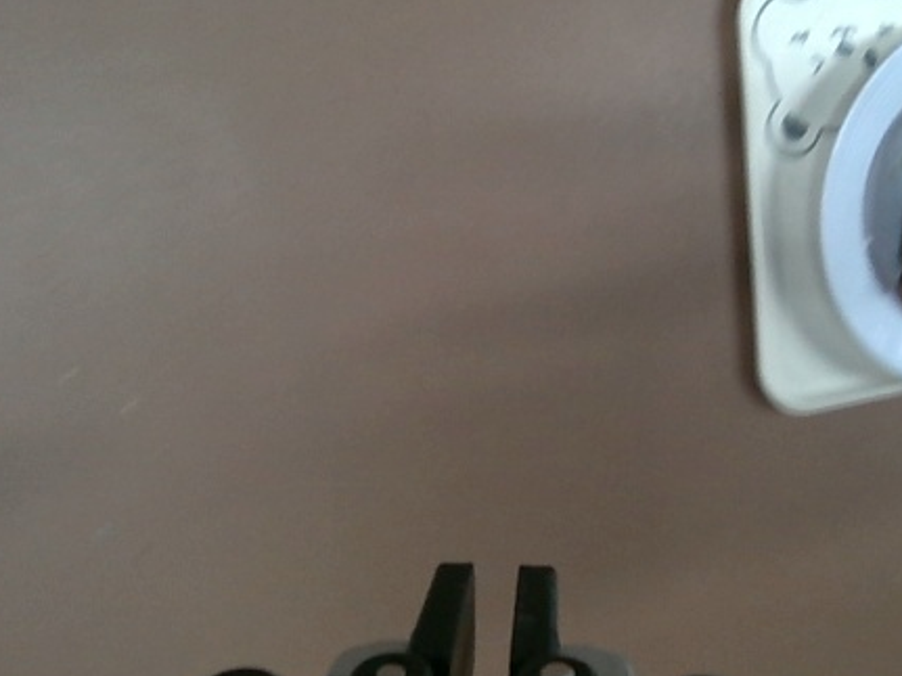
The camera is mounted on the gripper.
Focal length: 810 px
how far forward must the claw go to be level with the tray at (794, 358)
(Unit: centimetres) 34.3
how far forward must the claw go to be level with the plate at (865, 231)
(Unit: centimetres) 33.1
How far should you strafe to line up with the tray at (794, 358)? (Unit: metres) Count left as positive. -0.164
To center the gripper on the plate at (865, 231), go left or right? right
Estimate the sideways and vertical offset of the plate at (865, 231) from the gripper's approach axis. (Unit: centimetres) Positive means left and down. -20.1, -9.6
